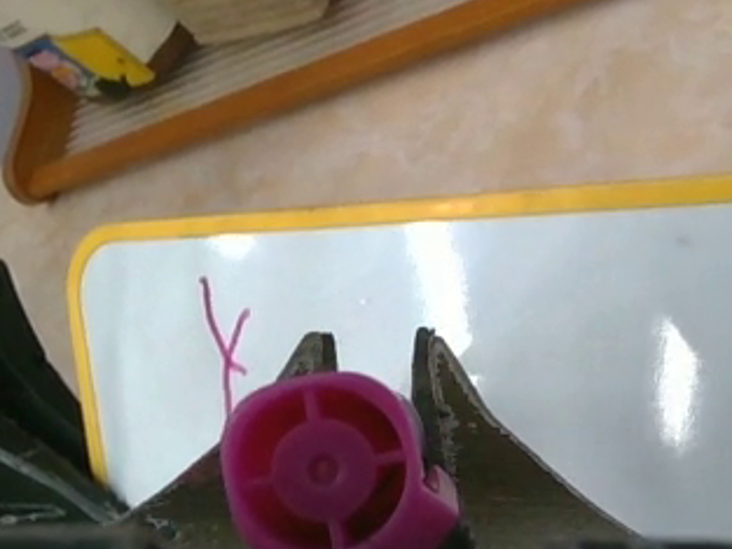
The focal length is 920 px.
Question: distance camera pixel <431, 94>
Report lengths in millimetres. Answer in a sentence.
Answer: In this image, the depth of pixel <431, 94> is roughly 496 mm.

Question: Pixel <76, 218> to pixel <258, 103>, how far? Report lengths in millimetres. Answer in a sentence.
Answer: From pixel <76, 218> to pixel <258, 103> it is 168 mm.

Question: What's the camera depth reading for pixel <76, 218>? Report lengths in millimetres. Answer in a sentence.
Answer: Relative to the camera, pixel <76, 218> sits at a depth of 625 mm.

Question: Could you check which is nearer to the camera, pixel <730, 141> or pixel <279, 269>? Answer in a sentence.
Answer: Weighing pixel <730, 141> against pixel <279, 269> for camera distance, the nearer is pixel <279, 269>.

